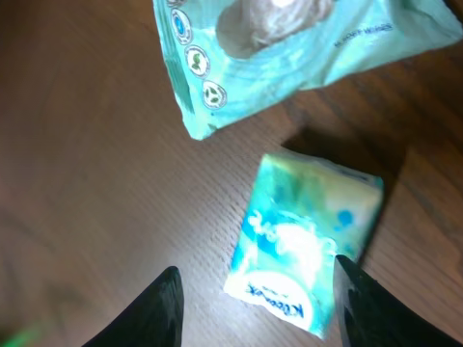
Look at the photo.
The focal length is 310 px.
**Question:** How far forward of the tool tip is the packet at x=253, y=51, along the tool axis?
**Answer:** Approximately 58 mm.

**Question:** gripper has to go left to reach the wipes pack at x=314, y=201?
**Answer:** no

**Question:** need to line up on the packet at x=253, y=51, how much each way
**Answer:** Slide 2 mm right and 63 mm up.

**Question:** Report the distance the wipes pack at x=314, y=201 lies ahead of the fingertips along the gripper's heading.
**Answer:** Around 38 mm forward.

